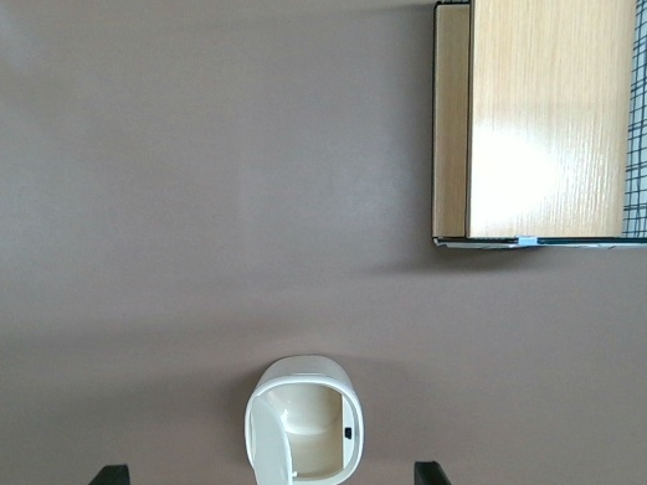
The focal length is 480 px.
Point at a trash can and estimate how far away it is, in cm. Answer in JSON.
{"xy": [304, 432], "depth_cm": 66.3}
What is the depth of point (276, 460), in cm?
52.4
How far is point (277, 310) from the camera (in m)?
0.658
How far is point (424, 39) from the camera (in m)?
0.616
